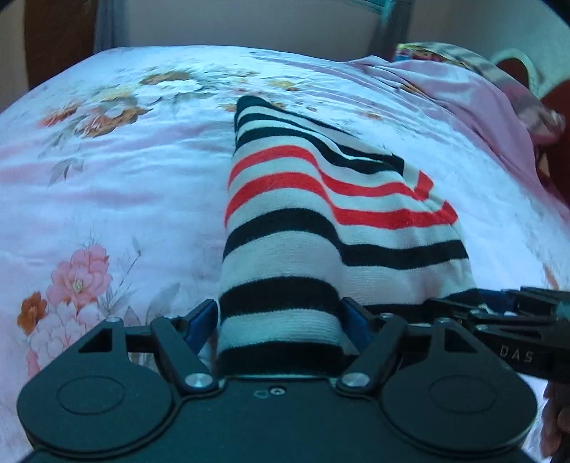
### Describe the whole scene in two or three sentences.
A striped piece of fabric in white, black and red lies folded on a pale bedsheet printed with flowers. Black gripper parts fill the bottom of the view and reach in from the right, close to the fabric. More bunched-up cloth lies at the upper right, near the far edge of the bed.

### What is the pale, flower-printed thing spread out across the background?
A floral bedsheet

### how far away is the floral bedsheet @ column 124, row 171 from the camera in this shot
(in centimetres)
About 24.0 cm.

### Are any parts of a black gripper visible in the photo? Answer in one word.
Yes

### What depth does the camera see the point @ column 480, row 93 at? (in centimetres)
Approximately 52.6 cm.

